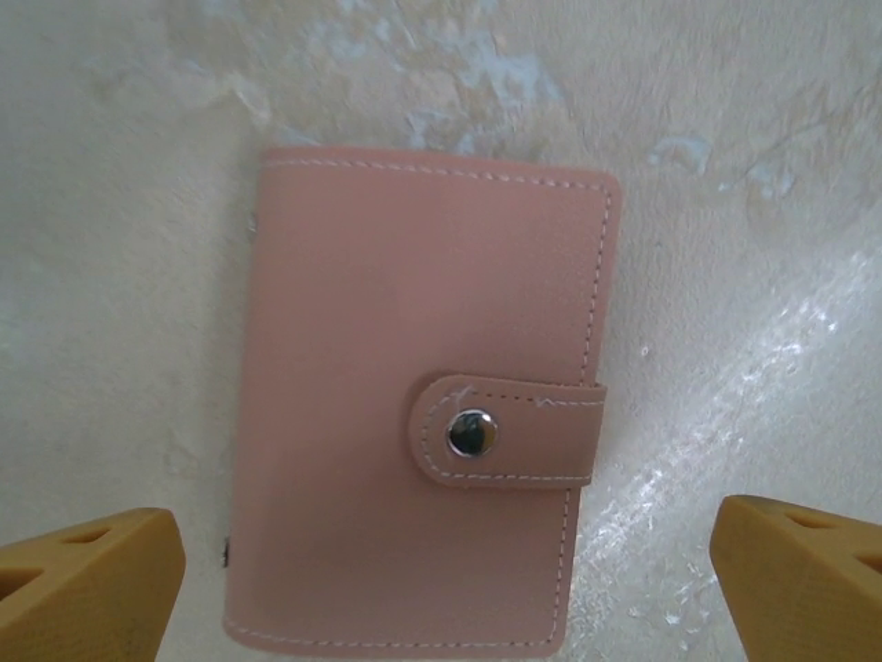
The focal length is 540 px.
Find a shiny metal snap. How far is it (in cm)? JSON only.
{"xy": [473, 430], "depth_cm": 10.5}
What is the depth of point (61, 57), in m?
0.126
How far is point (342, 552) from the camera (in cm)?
11.1
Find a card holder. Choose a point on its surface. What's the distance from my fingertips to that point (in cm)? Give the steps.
Where the fingertips would meet: pixel (440, 523), depth ~ 9.4 cm
Card holder: pixel (421, 417), depth ~ 10.5 cm
Forward = object depth - fingertip depth = 10.5 - 9.4 = 1.1 cm
Right of the fingertips ~ -0.4 cm
Down from the fingertips ~ -1.7 cm
Straight-line distance = sqrt(forward**2 + right**2 + down**2) = sqrt(1.1**2 + (-0.4)**2 + (-1.7)**2) = 2.1 cm
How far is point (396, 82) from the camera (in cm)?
12.7
